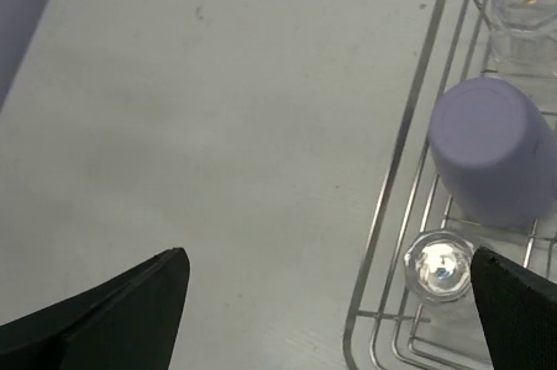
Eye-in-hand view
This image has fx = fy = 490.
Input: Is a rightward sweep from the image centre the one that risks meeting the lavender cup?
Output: yes
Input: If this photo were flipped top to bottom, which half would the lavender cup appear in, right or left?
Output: right
